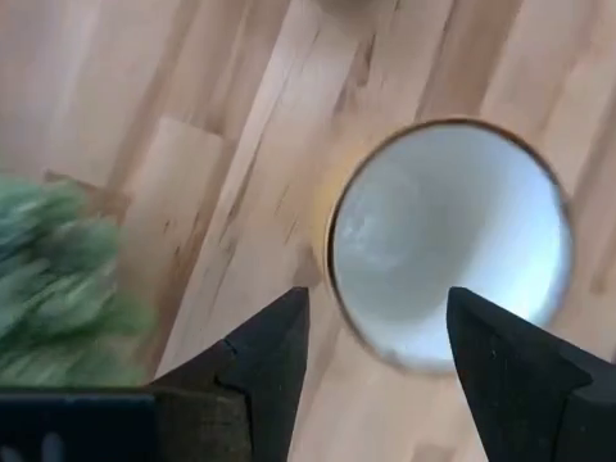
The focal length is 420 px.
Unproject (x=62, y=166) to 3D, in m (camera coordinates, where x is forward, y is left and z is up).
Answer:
(0.232, 0.129, 0.034)

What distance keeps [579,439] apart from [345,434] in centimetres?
24.4

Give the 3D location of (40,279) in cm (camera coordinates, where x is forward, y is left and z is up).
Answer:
(14.2, 8.6, -1.6)

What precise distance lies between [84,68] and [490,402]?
9.55 inches

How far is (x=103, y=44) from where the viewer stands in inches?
8.89

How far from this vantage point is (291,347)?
82 mm

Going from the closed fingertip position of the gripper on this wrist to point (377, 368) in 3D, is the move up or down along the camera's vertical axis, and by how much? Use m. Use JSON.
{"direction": "down", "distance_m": 0.071}

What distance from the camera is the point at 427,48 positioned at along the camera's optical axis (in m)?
0.245

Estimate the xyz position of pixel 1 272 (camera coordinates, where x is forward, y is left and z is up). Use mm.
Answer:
(135, 93, -13)

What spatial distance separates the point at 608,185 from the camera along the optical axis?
0.272m

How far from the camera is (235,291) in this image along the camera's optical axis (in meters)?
0.252

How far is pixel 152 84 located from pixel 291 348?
0.647 feet

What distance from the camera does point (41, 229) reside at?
0.147 metres

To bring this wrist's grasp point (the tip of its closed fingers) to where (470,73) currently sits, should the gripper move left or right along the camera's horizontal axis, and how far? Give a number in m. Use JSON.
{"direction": "right", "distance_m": 0.081}

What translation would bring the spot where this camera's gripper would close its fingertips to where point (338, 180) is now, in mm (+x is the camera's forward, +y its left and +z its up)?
(142, 2, 50)

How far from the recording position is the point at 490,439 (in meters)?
0.080

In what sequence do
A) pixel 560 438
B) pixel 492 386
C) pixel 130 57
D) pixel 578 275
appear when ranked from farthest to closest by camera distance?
pixel 578 275 → pixel 130 57 → pixel 492 386 → pixel 560 438

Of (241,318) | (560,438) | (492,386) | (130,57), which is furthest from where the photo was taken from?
(241,318)

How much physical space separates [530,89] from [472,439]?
0.246 metres

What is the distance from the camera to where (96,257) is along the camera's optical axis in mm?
161

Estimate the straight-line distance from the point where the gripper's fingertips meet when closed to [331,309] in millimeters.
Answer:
156

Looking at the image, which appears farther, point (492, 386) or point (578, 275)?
point (578, 275)

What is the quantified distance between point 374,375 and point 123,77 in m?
0.229

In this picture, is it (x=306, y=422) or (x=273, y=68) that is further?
(x=306, y=422)

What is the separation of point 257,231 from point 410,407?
0.158 m

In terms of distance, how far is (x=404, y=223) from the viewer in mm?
176

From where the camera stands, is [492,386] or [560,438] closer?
[560,438]
